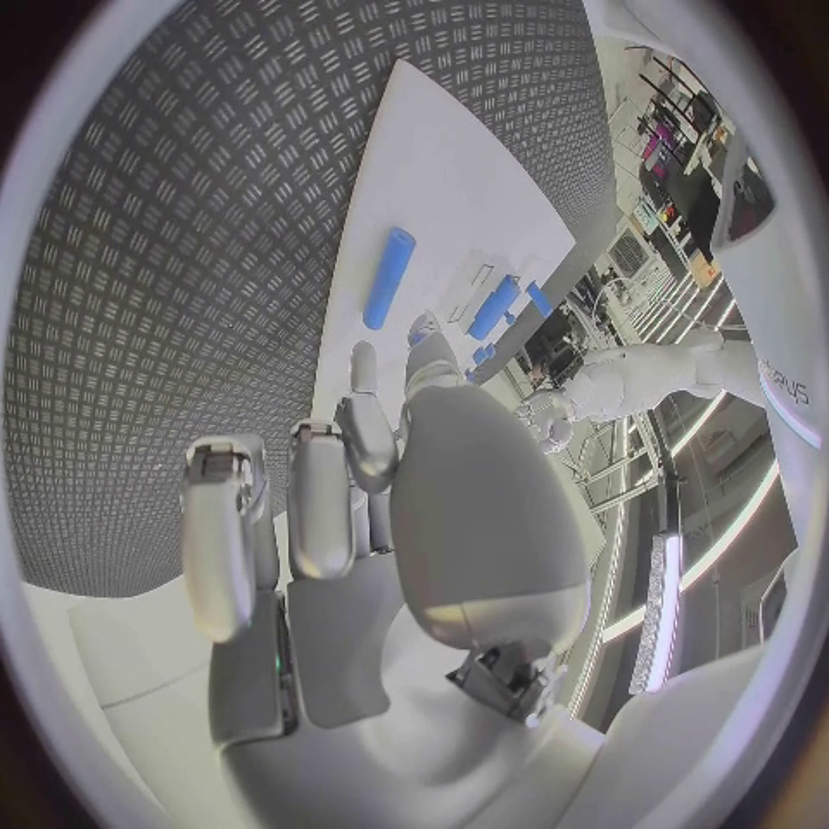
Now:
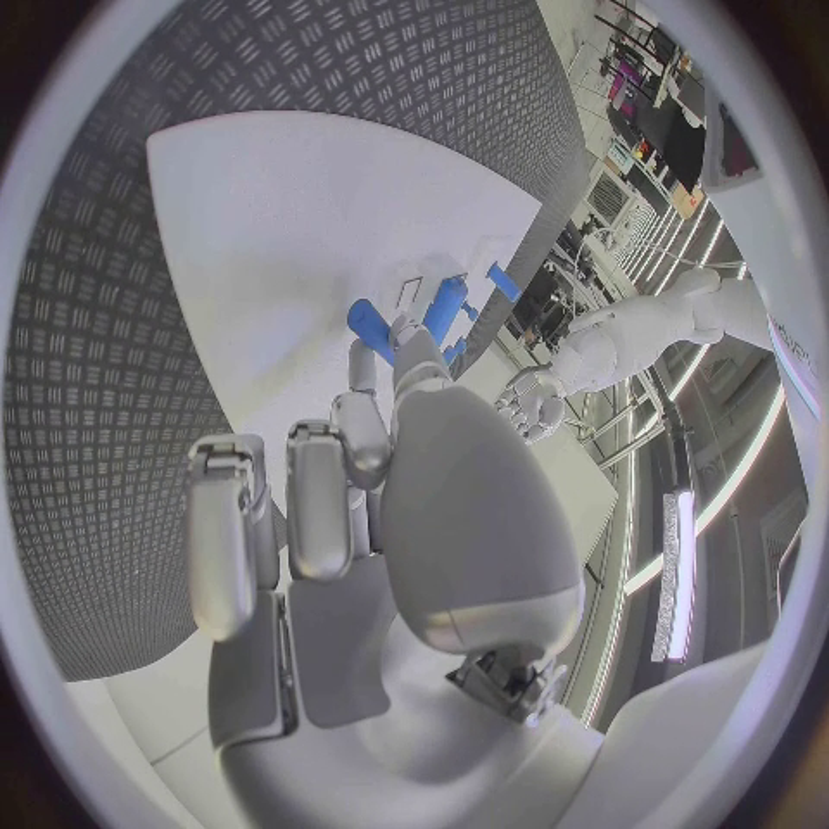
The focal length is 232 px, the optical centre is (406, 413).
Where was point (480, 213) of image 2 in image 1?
[535, 233]
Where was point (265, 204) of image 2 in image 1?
[430, 157]
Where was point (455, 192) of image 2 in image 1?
[525, 210]
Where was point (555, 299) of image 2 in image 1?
[567, 341]
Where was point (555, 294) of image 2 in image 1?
[567, 336]
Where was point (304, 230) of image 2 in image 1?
[442, 190]
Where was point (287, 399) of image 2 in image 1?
[369, 328]
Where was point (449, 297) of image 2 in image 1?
[505, 294]
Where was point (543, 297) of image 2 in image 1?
[555, 337]
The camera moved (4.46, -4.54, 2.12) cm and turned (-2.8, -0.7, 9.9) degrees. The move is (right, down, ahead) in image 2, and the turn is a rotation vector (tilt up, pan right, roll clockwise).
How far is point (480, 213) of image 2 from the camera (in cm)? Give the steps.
Match in image 1: (535, 233)
Lens distortion: too large to triangulate
Depth by eye ≈ 16.2 cm
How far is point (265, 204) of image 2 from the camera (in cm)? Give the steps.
Match in image 1: (430, 157)
Lens distortion: too large to triangulate
Depth by eye ≈ 6.0 cm
